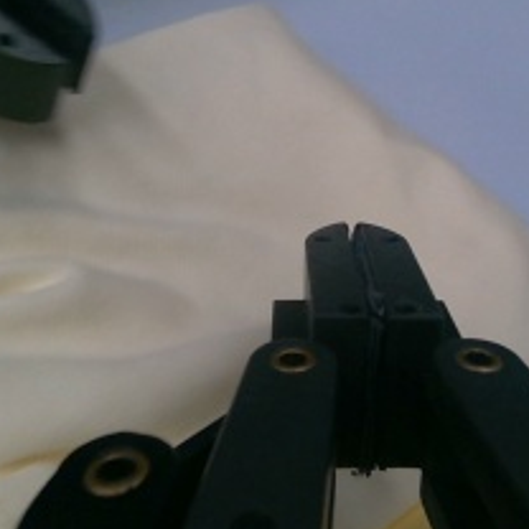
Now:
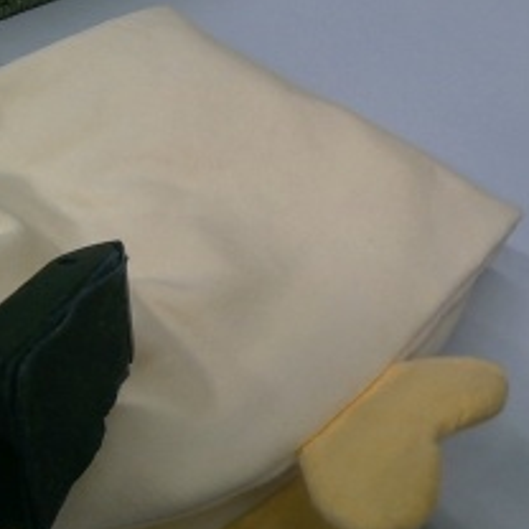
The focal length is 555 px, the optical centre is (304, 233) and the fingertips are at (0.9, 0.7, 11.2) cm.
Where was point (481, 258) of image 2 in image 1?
out of view
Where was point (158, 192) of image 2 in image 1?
[243, 241]
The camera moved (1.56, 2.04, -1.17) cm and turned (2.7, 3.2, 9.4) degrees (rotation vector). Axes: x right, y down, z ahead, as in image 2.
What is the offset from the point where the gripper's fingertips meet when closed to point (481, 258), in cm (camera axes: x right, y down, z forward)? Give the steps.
In image 1: out of view, so can't triangulate
Depth: about 14.0 cm
Right of the camera = (x - centre x) * depth / focal length = (481 - 304) * 14.0 / 555 = 4.5 cm
Down from the camera = (y - centre y) * depth / focal length = (258 - 233) * 14.0 / 555 = 0.6 cm
From the fingertips = (right, down, depth) - fingertips = (4.5, 0.6, 14.0) - (0.9, 0.7, 11.2) = (3.6, -0.1, 2.8) cm
Between the fingers? no
